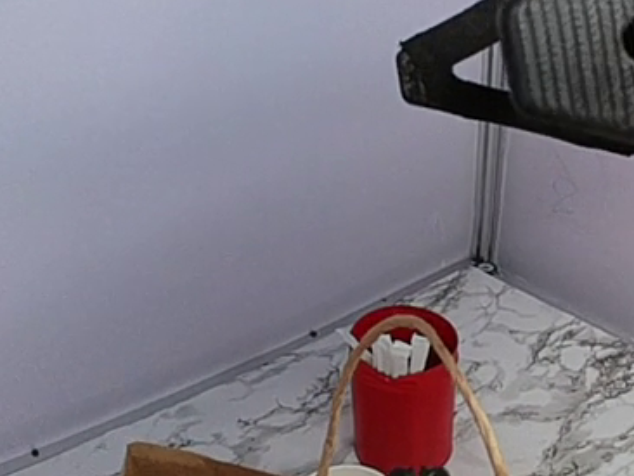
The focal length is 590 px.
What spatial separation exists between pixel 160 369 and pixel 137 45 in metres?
0.386

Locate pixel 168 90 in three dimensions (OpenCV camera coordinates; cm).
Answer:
(-15.9, -15.1, 59.2)

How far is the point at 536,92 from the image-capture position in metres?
0.068

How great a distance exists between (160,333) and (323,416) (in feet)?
0.711

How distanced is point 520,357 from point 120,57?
595mm

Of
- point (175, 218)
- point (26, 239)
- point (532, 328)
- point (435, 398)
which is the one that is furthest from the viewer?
point (532, 328)

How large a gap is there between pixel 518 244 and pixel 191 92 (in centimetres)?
59.4

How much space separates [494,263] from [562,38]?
3.159ft

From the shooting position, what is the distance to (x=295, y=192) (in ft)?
2.400

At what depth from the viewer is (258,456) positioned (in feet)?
2.014

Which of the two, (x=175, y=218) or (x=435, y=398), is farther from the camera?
(x=175, y=218)

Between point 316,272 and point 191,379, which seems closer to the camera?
point 191,379

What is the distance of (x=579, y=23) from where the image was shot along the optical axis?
2.51 inches

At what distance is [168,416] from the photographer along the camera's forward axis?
675mm

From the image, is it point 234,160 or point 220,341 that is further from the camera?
point 220,341

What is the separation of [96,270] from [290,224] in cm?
25.2

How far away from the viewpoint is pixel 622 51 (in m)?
0.064

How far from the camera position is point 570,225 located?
0.826 meters

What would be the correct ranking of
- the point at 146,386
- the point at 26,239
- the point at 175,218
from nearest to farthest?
1. the point at 26,239
2. the point at 175,218
3. the point at 146,386

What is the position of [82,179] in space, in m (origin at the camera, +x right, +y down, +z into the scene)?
(-0.244, -0.056, 0.573)

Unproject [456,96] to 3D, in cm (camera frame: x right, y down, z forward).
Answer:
(3.8, -3.9, 15.3)

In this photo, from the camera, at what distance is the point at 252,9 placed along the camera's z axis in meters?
0.606

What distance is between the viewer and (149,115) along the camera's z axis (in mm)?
590
